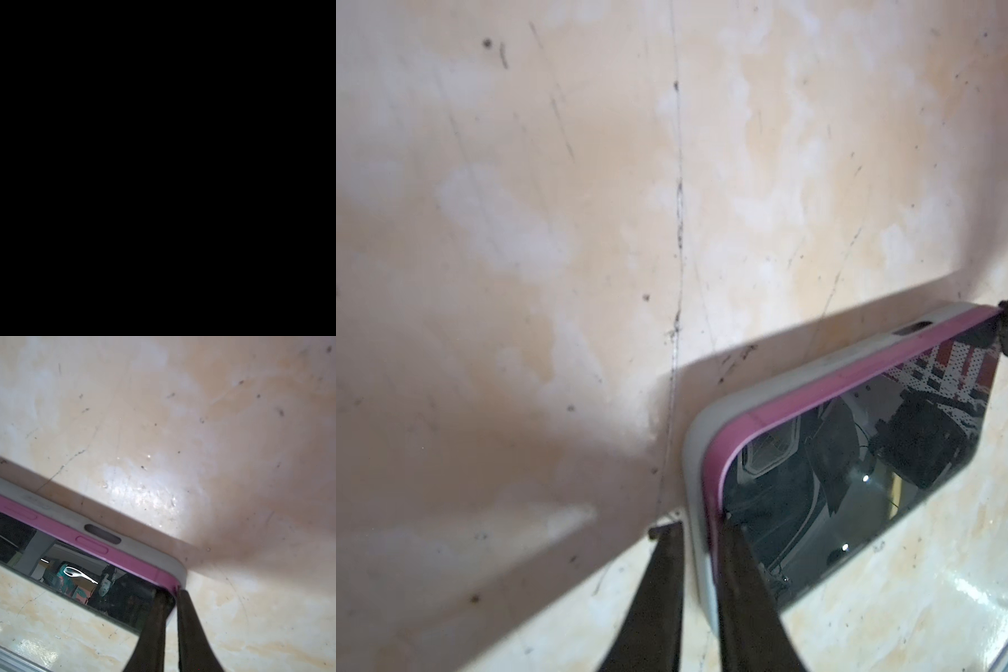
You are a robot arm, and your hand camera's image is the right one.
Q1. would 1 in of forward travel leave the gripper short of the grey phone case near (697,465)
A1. Nope

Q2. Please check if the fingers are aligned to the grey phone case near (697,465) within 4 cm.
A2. Yep

